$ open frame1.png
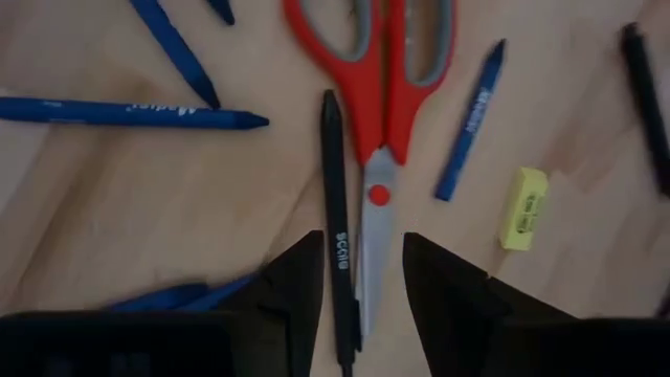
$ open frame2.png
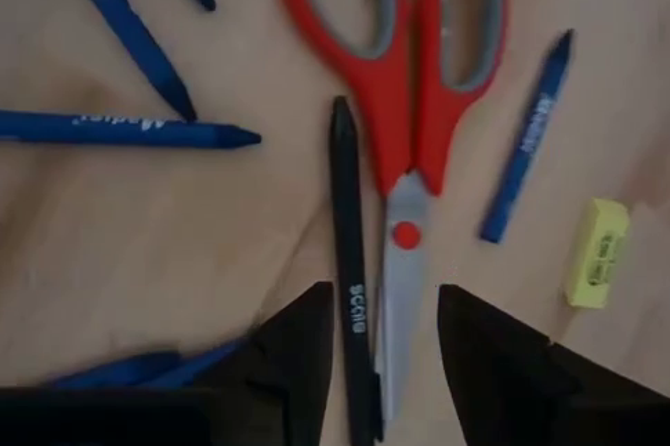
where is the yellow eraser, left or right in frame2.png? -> right
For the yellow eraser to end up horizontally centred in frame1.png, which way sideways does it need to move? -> left
